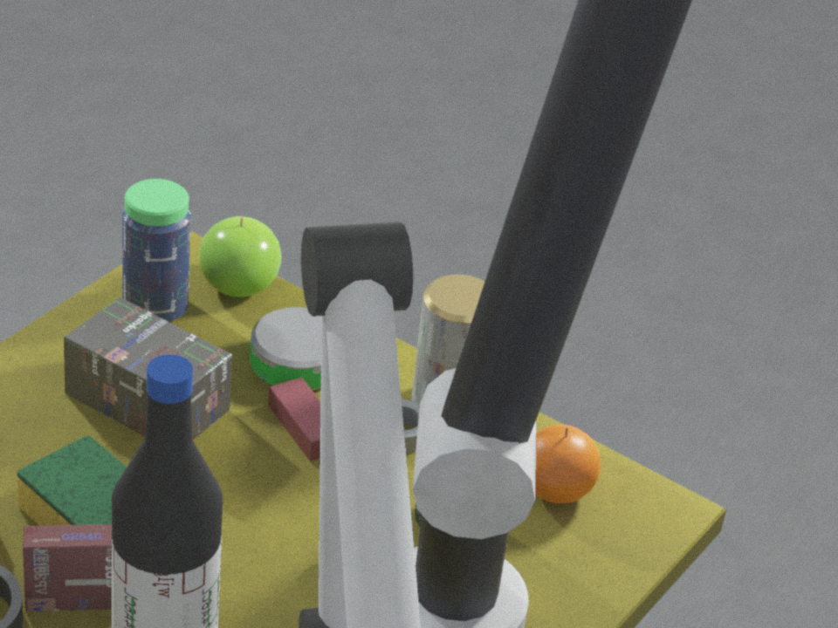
(1) Figure out whether the bottle @ (x=167, y=515) or the jar @ (x=156, y=248) is nearer the camera.
Solution: bottle
(2) What's the range from the camera to the spot at pixel (x=46, y=597)? I need it in feet. Just the number.
Solution: 5.0
(3) What's the z-distance of the box @ (x=122, y=360) from the camera? I need it in feet. Just the number.
Solution: 5.5
(4) In terms of distance from the camera, does the spot at pixel (x=197, y=229) exceed the can @ (x=287, y=347)? Reply YES or NO.
Solution: YES
(5) Which is closer: the spot at pixel (x=485, y=533), the spot at pixel (x=267, y=27)?
Solution: spot at pixel (x=485, y=533)
(6) Is the spot at pixel (x=176, y=253) nearer than 2.6 ft to the camera or not? Reply YES or NO.
Solution: NO
